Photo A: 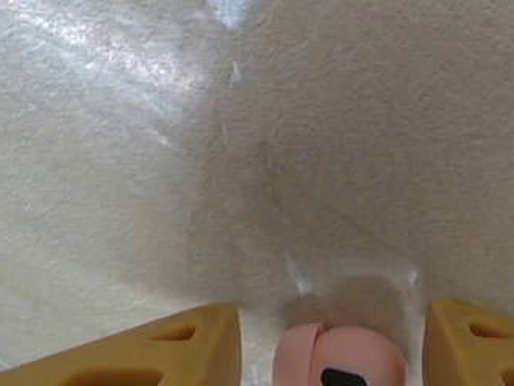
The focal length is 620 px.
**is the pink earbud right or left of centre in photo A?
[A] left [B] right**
B

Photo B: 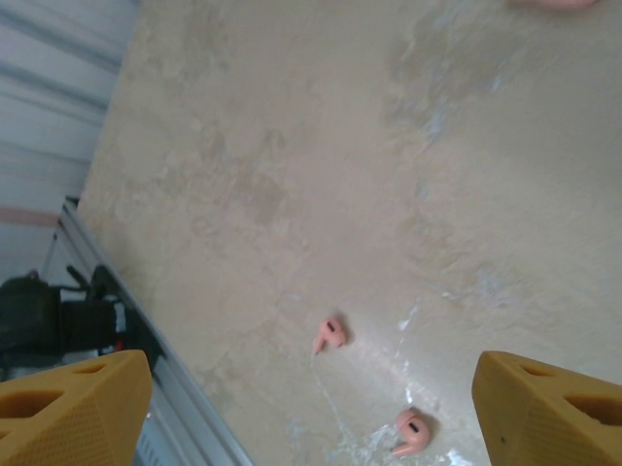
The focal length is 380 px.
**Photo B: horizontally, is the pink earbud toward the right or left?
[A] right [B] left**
A

